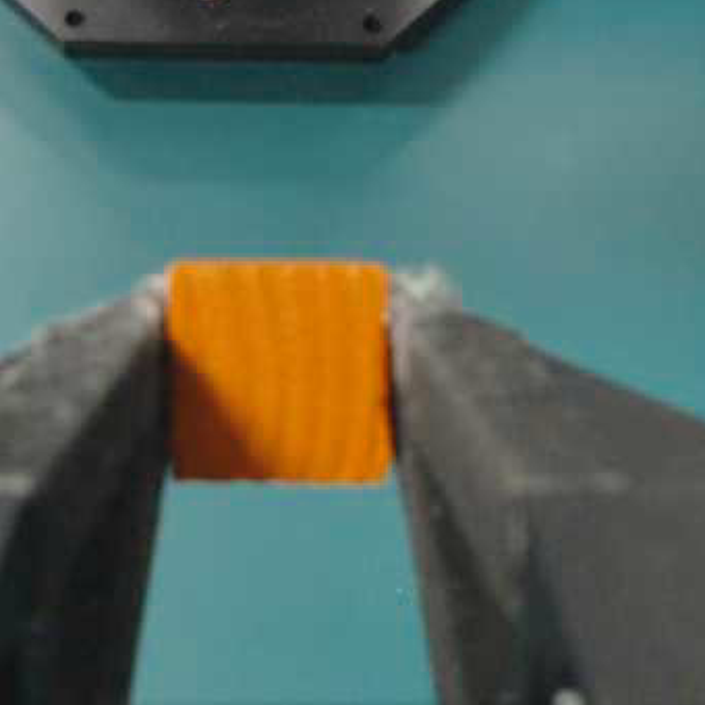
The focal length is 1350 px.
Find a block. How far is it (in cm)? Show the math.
Location: (278, 368)
Edge pixels: (278, 260), (278, 482)
Size in the image = 482 - 260 = 222 px
Real size ≈ 2.4 cm
Depth = focal length * real size / size in the image = 1350 * 2.4 / 222 = 14.6 cm
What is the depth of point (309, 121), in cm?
33.9
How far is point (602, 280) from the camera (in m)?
0.324
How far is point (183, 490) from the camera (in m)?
0.291
